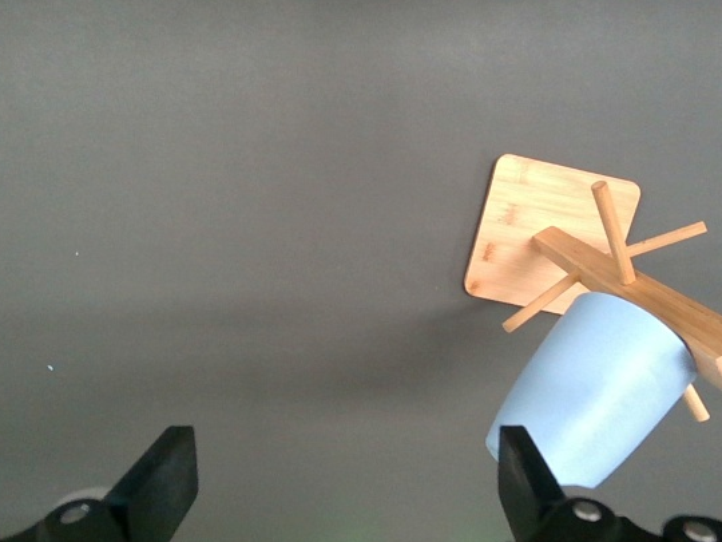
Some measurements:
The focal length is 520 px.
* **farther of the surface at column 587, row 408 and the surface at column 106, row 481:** The surface at column 106, row 481.
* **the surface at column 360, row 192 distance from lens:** 569 mm.
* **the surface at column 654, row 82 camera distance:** 526 mm.
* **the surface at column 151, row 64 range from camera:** 548 mm.
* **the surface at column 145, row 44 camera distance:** 543 mm.
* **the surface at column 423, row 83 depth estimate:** 538 mm.
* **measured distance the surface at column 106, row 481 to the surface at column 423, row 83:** 627 mm.
